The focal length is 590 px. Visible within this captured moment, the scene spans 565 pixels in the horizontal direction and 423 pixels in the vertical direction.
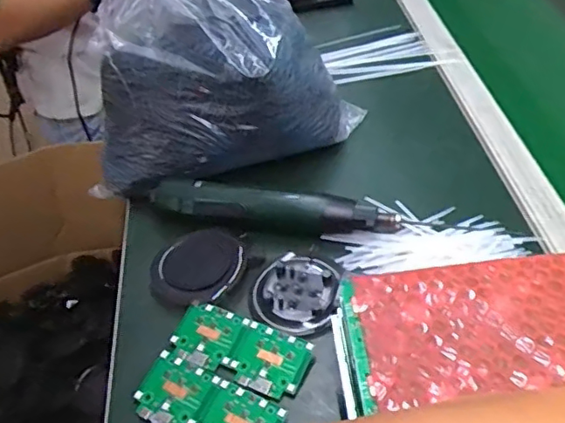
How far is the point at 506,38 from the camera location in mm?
1364

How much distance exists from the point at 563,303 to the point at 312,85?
342 mm

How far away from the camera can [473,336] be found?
0.362m

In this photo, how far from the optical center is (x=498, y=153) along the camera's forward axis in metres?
0.647

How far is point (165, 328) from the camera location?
561mm

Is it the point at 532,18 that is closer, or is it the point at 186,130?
the point at 186,130

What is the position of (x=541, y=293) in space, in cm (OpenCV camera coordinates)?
(16.7, 5.3, 37.7)

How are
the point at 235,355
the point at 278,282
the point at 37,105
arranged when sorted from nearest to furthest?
the point at 235,355
the point at 278,282
the point at 37,105

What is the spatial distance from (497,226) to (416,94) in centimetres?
25.4

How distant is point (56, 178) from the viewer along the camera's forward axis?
104.3 cm

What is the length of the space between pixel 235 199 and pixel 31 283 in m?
0.629

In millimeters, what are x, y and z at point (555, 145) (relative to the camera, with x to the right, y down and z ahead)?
(693, -168, 1485)

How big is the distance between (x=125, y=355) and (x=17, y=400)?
56.0 cm

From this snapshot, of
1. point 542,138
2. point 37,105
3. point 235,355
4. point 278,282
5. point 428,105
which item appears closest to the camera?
point 235,355

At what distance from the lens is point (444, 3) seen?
125.0 centimetres

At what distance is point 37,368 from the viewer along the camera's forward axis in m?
0.997

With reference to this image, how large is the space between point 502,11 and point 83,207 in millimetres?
984

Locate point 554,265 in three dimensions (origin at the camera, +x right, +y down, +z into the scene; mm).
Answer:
(182, 36, 393)

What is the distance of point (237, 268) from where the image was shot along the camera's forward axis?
1.751ft

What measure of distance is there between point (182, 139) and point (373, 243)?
0.706 ft

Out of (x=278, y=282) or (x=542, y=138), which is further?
(x=542, y=138)

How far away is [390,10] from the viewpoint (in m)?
0.981

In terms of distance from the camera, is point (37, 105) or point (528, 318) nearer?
point (528, 318)
